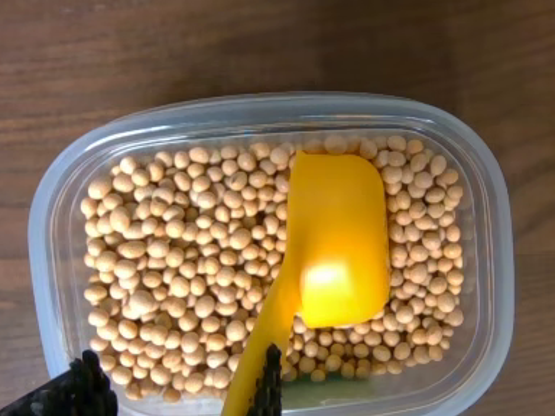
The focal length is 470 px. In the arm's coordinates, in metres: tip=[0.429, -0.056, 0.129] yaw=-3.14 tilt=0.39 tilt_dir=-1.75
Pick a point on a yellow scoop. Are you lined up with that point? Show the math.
Yellow scoop: at (331, 280)
Where the gripper would land: (319, 319)
Gap right in the image ≈ 0.004 m
Gap up in the image ≈ 0.014 m
Image right, in the arm's axes = (cos(yaw), sin(yaw)) = (cos(-3.14), sin(-3.14)) = (-1.000, -0.002)
Image up, in the arm's axes = (-sin(yaw), cos(yaw)) = (0.002, -1.000)
Move = gap right × image right + gap up × image up = 0.004 × (-1.000, -0.002) + 0.014 × (0.002, -1.000) = (-0.004, -0.014) m
Goal = tip + move = (0.429, -0.056) + (-0.004, -0.014) = (0.425, -0.070) m
Distance to move = √((-0.004)² + (-0.014)²) = 0.015 m
Lined up (within 0.02 m)? 0.015 < 0.02, so yes
